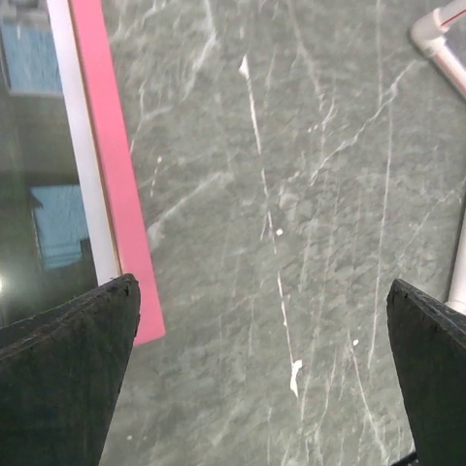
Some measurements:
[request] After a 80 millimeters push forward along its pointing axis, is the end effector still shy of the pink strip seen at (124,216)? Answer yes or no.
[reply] Yes
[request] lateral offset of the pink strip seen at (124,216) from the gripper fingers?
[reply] Just about 105 millimeters to the left.
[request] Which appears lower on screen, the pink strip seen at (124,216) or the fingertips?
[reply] In the picture, the fingertips appear lower than the pink strip seen at (124,216).
